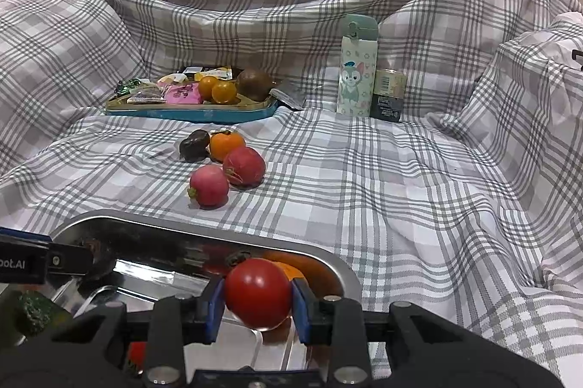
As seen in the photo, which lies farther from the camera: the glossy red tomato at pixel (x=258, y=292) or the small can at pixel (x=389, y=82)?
The small can
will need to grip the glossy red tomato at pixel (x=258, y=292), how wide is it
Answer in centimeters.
About 3.0 centimeters
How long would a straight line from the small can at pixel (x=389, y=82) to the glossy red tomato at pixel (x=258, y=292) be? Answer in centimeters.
About 49.6 centimeters
